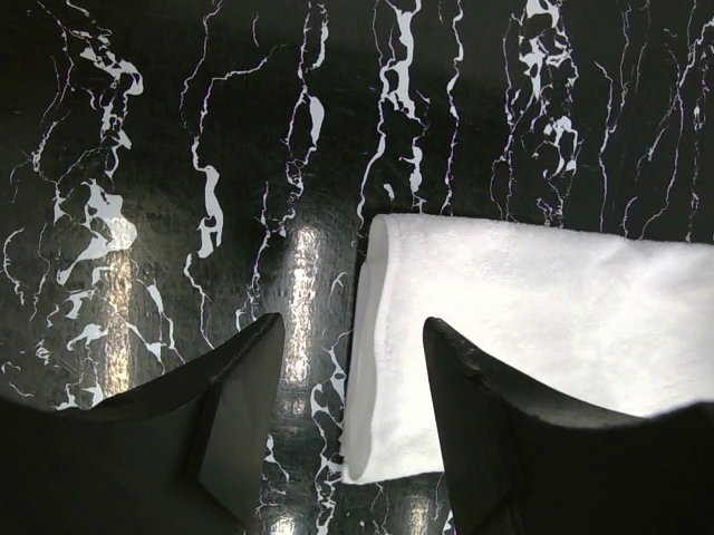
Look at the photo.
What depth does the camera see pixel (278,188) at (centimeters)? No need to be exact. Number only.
26
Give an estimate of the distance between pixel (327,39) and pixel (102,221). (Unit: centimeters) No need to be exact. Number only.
16
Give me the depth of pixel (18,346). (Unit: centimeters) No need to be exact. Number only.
23
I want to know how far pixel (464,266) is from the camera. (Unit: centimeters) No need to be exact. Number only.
29
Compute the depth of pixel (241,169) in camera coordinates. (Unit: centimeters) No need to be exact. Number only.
25
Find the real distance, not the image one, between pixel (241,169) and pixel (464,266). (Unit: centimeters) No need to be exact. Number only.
15
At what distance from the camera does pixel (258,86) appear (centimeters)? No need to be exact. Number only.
24
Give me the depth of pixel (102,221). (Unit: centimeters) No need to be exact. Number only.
23
